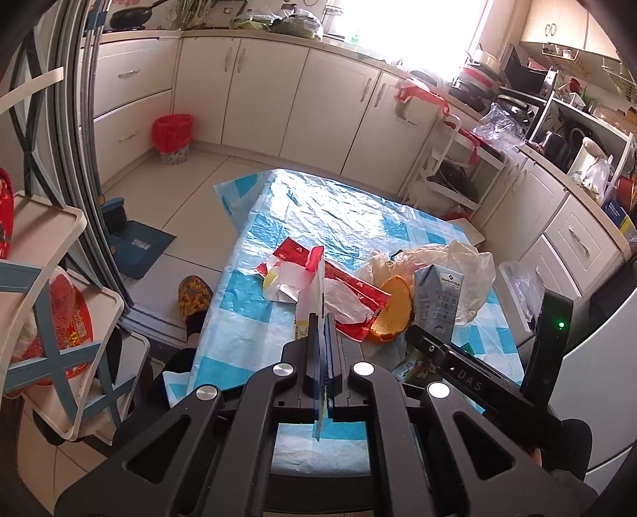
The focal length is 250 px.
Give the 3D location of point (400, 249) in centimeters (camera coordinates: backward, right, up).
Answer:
(-41.4, 14.7, 1.7)

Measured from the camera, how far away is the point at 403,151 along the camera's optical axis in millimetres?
1185

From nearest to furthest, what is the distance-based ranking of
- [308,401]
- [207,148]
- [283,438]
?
1. [308,401]
2. [283,438]
3. [207,148]

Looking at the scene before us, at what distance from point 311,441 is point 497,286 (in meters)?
0.950

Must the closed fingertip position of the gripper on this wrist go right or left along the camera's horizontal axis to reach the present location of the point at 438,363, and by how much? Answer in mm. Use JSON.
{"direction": "right", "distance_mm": 105}

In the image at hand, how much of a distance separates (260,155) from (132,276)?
3.174ft

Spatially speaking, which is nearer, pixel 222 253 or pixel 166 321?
pixel 166 321

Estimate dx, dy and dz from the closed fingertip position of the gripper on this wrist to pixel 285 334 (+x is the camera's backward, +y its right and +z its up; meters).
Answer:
(-0.115, -0.033, -0.043)

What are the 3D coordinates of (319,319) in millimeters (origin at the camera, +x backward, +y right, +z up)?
(-115, 1, -29)

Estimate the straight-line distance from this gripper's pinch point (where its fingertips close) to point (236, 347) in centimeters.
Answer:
12.6

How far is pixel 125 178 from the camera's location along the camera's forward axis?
3.077ft

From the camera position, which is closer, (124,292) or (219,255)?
(124,292)

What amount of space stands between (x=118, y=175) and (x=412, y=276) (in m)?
1.330

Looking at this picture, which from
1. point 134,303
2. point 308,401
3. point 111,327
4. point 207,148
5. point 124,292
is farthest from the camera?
point 207,148

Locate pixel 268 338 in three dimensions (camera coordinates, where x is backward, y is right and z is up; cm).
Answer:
(-23.5, -4.9, -8.0)

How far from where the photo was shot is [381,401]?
6.0 cm

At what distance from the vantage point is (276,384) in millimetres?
69

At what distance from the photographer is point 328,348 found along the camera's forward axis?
0.307ft

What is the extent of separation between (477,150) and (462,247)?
938mm

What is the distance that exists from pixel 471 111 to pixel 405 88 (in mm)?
414

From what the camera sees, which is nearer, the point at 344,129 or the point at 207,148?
the point at 344,129

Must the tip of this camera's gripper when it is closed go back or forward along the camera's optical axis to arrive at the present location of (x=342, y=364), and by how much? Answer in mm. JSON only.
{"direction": "back", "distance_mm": 46}

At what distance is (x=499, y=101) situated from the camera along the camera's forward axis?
1075 millimetres

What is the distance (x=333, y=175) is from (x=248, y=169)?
0.487m

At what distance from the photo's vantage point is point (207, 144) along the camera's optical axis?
4.080ft

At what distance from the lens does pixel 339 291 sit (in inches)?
10.35

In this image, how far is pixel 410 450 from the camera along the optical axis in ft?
0.135
